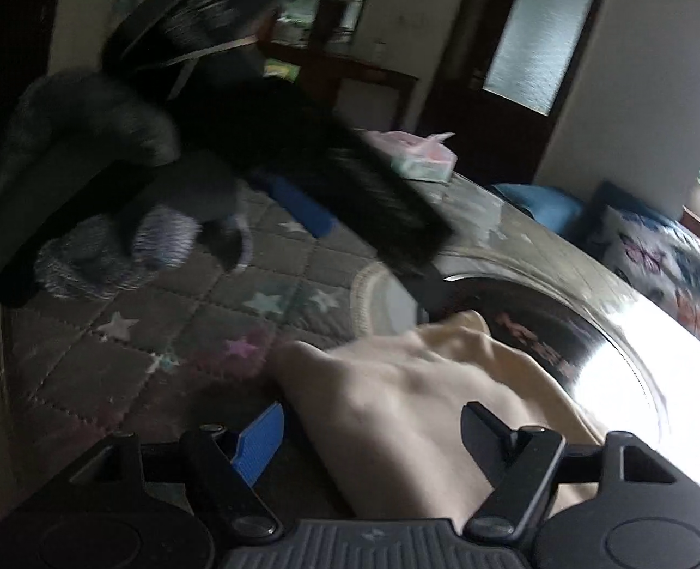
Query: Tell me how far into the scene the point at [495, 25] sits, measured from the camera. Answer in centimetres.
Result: 211.3 centimetres.
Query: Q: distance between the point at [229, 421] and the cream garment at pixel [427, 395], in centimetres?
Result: 9.9 centimetres.
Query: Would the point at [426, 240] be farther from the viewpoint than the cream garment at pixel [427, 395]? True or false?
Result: False.
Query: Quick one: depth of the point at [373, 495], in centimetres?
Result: 14.8 centimetres.
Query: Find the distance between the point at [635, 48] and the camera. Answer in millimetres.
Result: 1361 millimetres.
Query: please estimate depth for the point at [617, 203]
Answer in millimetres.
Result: 1519 millimetres.
